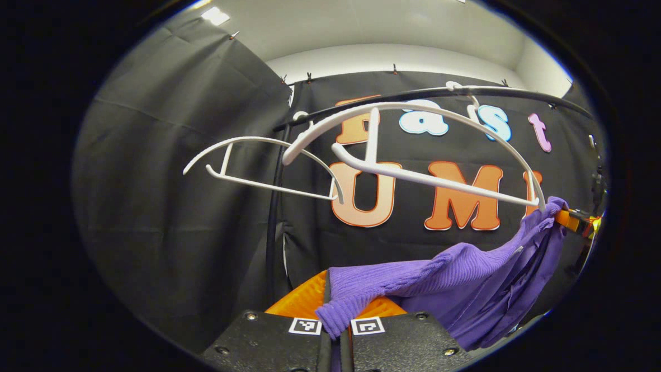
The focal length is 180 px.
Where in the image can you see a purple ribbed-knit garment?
(472,284)

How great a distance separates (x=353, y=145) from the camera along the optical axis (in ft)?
2.576

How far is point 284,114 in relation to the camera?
0.986 meters

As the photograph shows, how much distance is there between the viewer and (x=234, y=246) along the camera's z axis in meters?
0.617

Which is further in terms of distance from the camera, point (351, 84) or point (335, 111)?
point (351, 84)

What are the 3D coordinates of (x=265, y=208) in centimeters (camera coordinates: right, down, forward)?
(-31.6, 12.4, 82.8)

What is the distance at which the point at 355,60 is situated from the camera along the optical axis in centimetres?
141.2

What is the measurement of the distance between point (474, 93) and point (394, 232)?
0.618 metres

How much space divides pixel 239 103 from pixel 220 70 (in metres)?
0.223

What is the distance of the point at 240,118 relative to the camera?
677 mm

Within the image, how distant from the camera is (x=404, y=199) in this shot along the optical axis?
66.7 centimetres

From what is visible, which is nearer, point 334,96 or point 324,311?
point 324,311

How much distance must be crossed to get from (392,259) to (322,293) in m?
0.644

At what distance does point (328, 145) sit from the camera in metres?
0.847

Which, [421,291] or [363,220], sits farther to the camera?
[363,220]

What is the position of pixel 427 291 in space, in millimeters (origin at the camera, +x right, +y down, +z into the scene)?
(84, 106, 114)

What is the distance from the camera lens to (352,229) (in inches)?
28.69

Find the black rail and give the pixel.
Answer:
[517, 94]

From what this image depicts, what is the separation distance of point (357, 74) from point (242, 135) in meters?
0.764
